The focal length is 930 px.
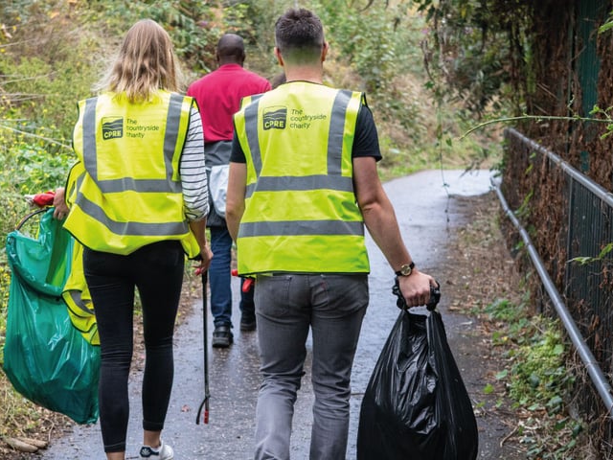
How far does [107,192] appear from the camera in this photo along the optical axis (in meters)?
3.96

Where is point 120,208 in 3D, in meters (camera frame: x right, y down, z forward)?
(-0.79, -0.09, 3.95)

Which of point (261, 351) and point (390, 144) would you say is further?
point (390, 144)

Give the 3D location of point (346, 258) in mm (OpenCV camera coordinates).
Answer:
(150, 107, 3529)

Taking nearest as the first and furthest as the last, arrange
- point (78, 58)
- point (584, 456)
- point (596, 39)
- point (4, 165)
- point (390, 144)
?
point (584, 456), point (596, 39), point (4, 165), point (78, 58), point (390, 144)

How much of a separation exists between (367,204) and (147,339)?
1343 mm

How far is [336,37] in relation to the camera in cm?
2338

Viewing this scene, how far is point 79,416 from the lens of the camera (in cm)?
437

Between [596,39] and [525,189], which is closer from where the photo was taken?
[596,39]

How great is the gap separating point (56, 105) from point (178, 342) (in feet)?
14.3

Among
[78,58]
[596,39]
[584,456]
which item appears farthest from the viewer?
[78,58]

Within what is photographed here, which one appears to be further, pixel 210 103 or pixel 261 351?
pixel 210 103

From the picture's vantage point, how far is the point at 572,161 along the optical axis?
20.1ft

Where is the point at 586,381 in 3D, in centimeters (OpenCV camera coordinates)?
(135, 73, 452)

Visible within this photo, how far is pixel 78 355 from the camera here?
4.31 m

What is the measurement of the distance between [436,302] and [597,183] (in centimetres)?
176

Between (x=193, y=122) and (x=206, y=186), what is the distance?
298 millimetres

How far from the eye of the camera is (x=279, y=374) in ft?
12.0

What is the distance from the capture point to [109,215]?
3.95 metres

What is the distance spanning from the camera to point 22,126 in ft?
29.5

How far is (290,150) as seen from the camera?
353 centimetres

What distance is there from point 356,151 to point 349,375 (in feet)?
2.90

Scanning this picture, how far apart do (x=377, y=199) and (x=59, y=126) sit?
7.36 m
